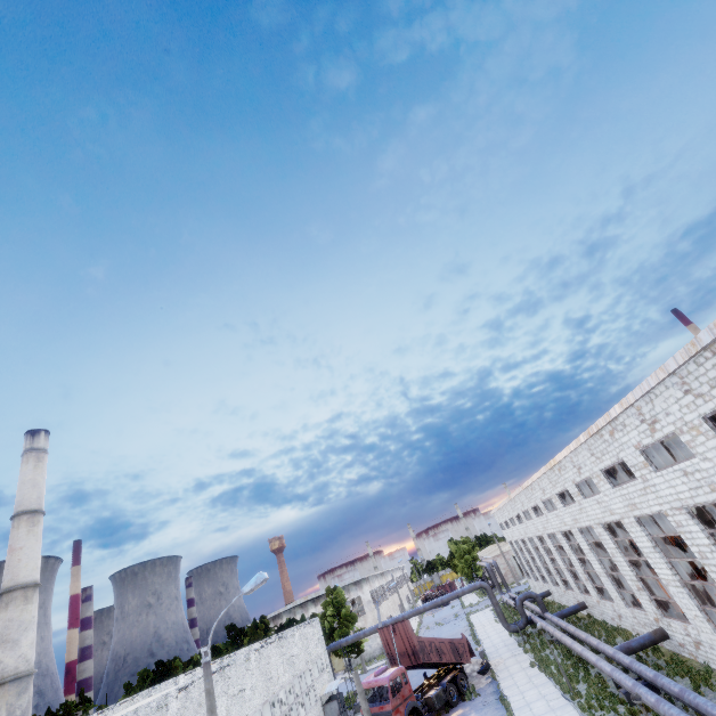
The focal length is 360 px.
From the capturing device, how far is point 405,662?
25.9 meters

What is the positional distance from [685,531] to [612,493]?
438 centimetres

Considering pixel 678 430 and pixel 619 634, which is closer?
pixel 678 430

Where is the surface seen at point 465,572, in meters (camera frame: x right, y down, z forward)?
(20.06, 40.10, 67.55)

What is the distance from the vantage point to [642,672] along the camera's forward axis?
665 inches

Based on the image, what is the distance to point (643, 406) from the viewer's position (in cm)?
1466

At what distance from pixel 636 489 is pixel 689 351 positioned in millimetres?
9411

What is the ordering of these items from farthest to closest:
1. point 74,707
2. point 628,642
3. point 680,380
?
point 74,707 → point 628,642 → point 680,380

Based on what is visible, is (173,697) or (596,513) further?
(596,513)

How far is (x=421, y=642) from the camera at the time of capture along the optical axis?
85.2 ft

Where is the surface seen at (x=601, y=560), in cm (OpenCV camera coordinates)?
(1694, 1412, 2526)

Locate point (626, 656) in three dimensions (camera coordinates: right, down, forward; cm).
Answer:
(1394, 1551, 1881)

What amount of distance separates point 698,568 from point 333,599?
33.5 meters

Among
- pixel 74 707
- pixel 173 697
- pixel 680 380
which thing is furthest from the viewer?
pixel 74 707

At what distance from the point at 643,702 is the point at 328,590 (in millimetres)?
33389

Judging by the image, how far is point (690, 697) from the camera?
13692 mm

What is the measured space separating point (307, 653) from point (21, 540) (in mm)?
26640

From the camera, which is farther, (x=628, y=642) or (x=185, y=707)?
(x=628, y=642)

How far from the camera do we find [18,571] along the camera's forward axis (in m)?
30.4

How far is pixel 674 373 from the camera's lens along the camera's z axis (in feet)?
41.2

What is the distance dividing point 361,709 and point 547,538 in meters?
21.9

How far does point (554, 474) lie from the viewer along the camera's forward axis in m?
26.4

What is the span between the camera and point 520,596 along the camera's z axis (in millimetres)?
34007
